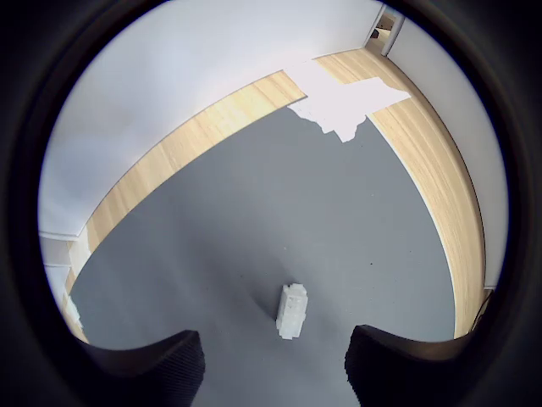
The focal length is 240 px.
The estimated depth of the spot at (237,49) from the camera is 4.1 inches.
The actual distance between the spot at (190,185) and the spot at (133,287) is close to 3.3 inches.
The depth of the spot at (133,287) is 4.9 inches.
